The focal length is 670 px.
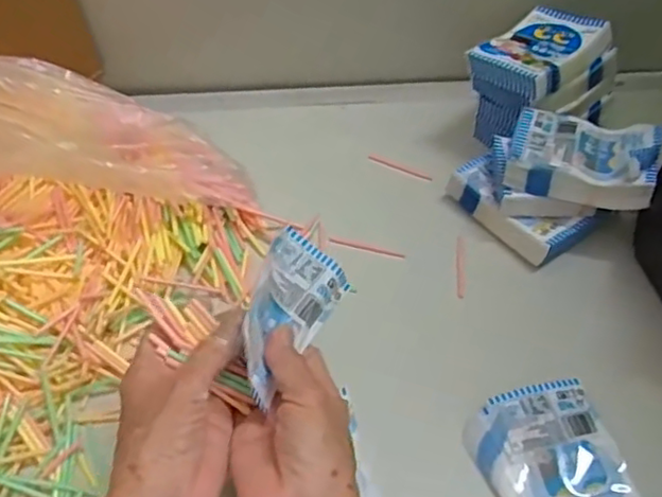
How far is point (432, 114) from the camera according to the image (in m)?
0.66

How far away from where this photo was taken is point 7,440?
0.44 m

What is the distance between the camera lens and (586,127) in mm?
538

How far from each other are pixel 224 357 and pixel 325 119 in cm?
35.3

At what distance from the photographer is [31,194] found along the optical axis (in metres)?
0.55

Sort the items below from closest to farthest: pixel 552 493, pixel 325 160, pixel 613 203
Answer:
pixel 552 493 → pixel 613 203 → pixel 325 160

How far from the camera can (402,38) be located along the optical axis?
85.6 cm

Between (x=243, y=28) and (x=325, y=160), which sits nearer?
(x=325, y=160)

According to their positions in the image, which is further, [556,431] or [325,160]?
[325,160]

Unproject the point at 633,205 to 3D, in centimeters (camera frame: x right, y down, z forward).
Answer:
(22.4, -3.2, 50.7)

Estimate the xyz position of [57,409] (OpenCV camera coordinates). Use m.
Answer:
(-0.194, 0.115, 0.461)

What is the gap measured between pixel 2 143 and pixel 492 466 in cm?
40.5

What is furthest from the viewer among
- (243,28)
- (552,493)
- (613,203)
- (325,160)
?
(243,28)

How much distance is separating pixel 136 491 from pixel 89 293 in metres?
0.23

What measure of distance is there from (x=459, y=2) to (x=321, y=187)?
16.75 inches

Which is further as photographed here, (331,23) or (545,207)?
(331,23)

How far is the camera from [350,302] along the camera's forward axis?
1.800 ft

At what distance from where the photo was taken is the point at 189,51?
2.676ft

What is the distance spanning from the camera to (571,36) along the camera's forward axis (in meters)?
0.58

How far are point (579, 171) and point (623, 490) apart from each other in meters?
0.23

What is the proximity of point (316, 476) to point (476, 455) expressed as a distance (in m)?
0.16

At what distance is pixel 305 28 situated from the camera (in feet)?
2.75

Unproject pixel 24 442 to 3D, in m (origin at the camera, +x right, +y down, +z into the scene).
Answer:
(-0.209, 0.133, 0.442)
